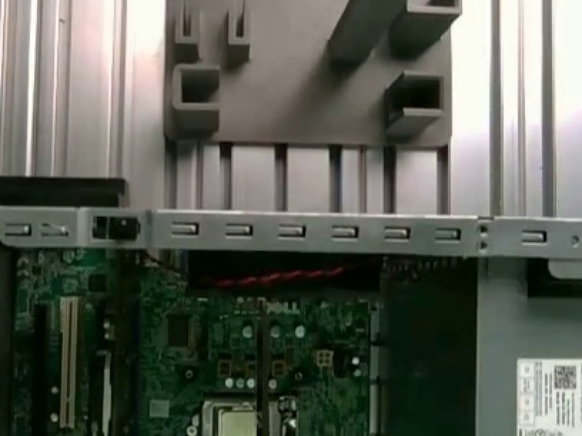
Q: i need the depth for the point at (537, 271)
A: The depth is 25.7 centimeters.
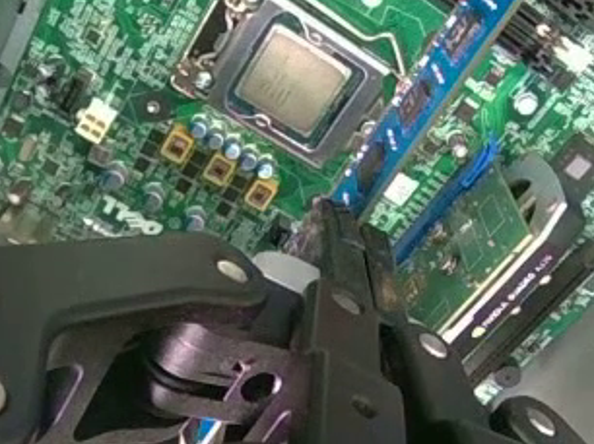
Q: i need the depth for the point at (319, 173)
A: The depth is 30.3 centimeters.
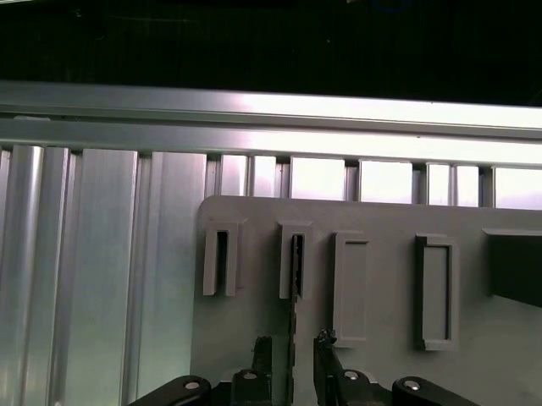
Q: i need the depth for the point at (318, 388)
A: The depth is 13.3 centimeters.
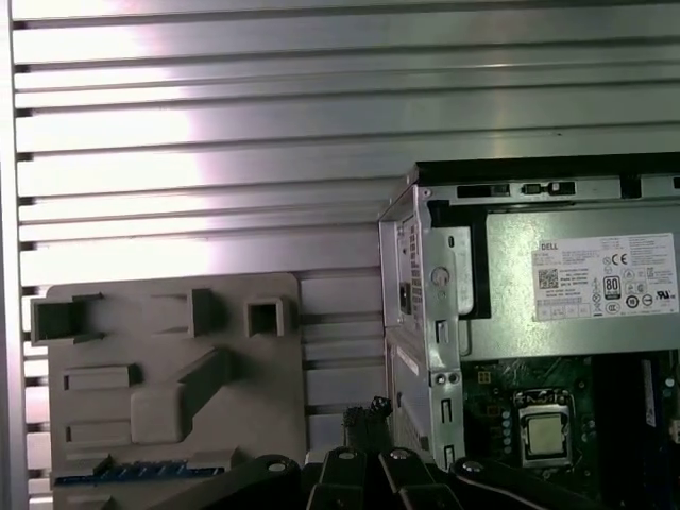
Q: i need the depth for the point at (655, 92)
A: The depth is 38.6 centimeters.
